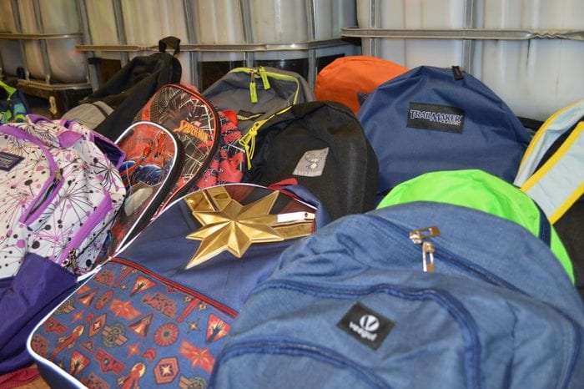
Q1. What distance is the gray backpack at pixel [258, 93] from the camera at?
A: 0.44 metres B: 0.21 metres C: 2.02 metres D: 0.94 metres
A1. C

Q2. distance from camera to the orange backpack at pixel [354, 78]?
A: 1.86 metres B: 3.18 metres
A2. A

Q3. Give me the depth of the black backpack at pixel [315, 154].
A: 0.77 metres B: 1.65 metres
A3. B

